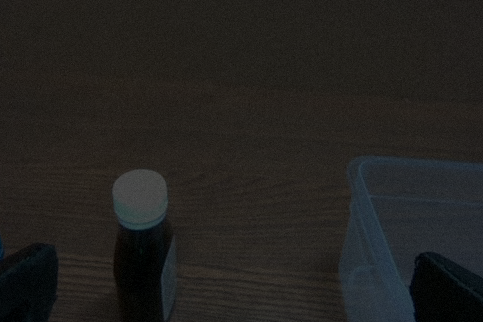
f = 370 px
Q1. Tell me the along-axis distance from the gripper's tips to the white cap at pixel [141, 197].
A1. Roughly 9.4 cm.

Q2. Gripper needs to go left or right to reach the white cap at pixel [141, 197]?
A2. Pretty sure it's left.

